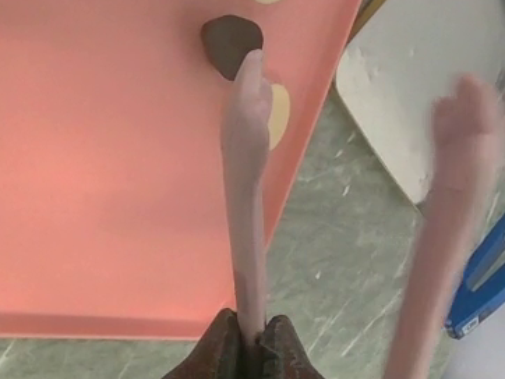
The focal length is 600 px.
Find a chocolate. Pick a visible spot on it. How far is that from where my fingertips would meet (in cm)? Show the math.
Where the fingertips would meet: pixel (258, 324), depth ≈ 14.9 cm
Chocolate: pixel (233, 36), depth ≈ 30.6 cm
Forward = object depth - fingertip depth = 30.6 - 14.9 = 15.7 cm
Right of the fingertips ≈ -1.9 cm
Down from the fingertips ≈ -12.7 cm
Straight-line distance = √(forward² + right² + down²) = √(15.7² + (-1.9)² + (-12.7)²) = 20.3 cm
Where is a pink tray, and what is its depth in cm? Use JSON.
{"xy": [39, 227], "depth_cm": 29.7}
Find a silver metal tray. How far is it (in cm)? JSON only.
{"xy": [447, 22], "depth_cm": 43.3}
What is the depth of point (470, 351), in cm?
70.3
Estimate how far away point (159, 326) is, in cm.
36.7
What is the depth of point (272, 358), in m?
0.109
